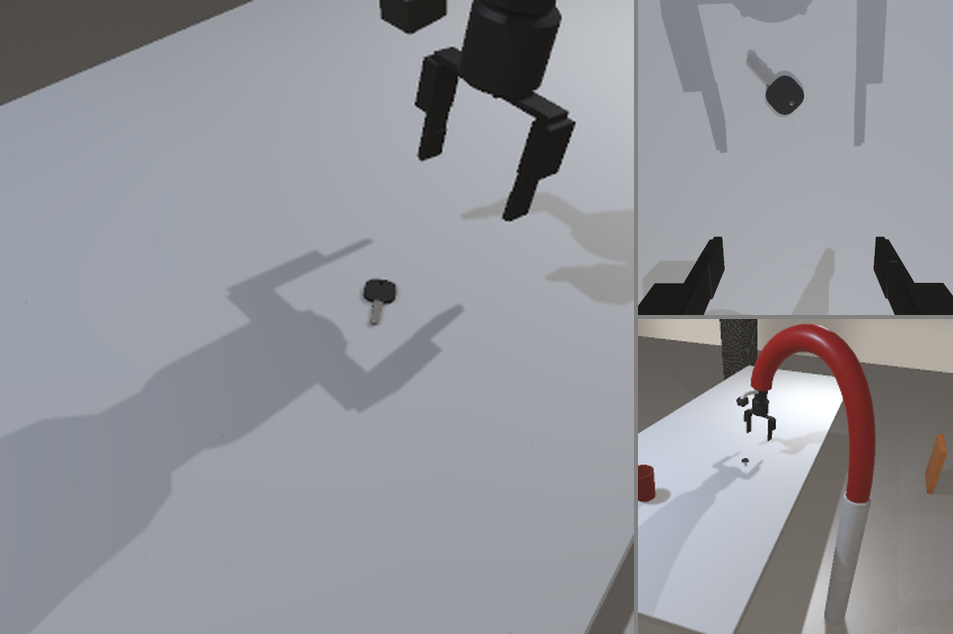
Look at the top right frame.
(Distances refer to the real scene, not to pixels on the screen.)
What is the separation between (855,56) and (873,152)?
78 millimetres

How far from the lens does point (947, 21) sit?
8.31 inches

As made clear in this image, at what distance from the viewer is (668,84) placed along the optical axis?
21.5 cm

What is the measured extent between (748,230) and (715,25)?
0.547 ft

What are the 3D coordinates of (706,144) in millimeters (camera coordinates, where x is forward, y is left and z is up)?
(225, 72, 11)

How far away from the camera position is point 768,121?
222 millimetres

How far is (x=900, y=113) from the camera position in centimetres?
22.4

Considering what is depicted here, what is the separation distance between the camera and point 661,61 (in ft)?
0.693

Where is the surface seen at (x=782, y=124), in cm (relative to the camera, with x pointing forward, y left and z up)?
(22.3, 1.0, 2.6)

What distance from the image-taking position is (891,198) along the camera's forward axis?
0.783 feet

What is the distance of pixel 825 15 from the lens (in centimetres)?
20.8

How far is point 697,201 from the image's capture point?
0.234m

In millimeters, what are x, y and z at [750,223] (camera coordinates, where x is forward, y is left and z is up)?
(239, 39, -57)

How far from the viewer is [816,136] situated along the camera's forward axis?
22.6cm
